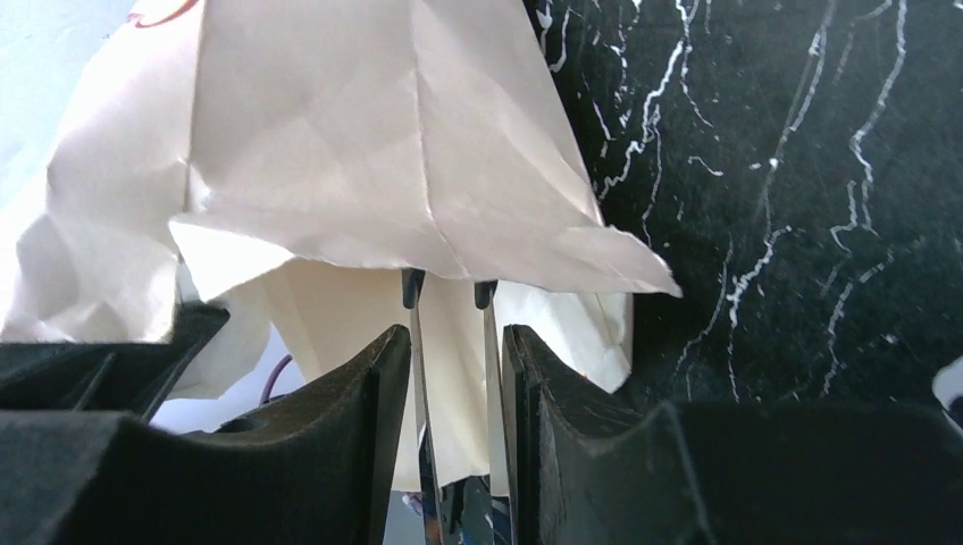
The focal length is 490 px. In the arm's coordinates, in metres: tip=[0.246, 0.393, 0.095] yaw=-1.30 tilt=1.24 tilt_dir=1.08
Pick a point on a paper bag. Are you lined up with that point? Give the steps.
Paper bag: pixel (312, 144)
Going straight down, the gripper lands at: (621, 311)
Gap right in the picture ≈ 0.018 m, after correcting for the viewing angle (in raw pixels, the point is left of the landing spot)
Gap up in the picture ≈ 0.052 m
Picture right, in the arm's axes = (cos(yaw), sin(yaw)) = (cos(-1.30), sin(-1.30)) = (0.267, -0.964)
Picture up, in the arm's axes = (-sin(yaw), cos(yaw)) = (0.964, 0.267)
Move = gap right · picture right + gap up · picture up = 0.018 · (0.267, -0.964) + 0.052 · (0.964, 0.267) = (0.055, -0.003) m
Goal = tip + move = (0.246, 0.393) + (0.055, -0.003) = (0.301, 0.390) m
Distance to move = √(0.055² + (-0.003)²) = 0.055 m
Lined up (within 0.02 m)? 0.055 ≥ 0.02, so no
